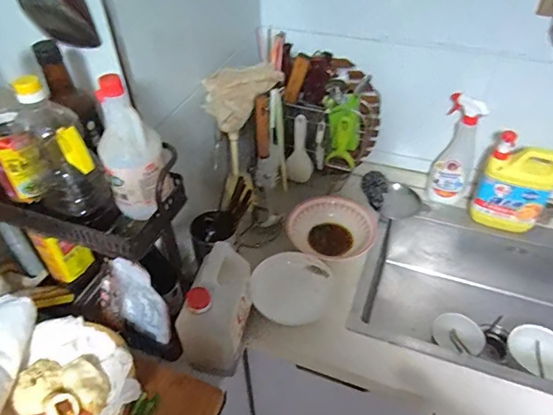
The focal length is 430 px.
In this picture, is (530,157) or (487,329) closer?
(530,157)

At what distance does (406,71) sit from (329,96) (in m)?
0.246

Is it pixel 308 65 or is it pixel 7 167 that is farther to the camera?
pixel 308 65

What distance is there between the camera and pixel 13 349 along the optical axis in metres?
0.694

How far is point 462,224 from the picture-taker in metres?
1.121

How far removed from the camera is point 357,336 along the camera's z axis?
88.9cm

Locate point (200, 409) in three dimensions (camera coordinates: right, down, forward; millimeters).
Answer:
(-125, 332, 706)

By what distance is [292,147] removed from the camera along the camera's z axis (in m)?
1.060

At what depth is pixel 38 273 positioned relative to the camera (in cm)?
92.9

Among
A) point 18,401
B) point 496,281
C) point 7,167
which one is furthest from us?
point 496,281

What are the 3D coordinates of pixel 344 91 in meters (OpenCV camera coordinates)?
(0.153, -0.259, 0.962)

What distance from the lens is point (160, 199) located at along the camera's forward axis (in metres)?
0.643

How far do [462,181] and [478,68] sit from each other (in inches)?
11.19

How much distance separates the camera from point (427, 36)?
101.1 centimetres

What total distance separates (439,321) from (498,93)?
0.559 m

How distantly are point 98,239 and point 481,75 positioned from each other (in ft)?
2.877

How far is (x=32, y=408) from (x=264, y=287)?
1.564ft

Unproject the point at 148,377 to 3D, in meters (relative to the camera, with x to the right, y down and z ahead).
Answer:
(-0.225, 0.300, 0.756)

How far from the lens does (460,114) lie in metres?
1.034

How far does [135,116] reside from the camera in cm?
56.7

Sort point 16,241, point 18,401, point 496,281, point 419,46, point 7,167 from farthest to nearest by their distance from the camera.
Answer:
1. point 496,281
2. point 419,46
3. point 16,241
4. point 18,401
5. point 7,167

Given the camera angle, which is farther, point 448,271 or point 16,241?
point 448,271

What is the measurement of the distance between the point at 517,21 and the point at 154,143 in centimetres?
78.9
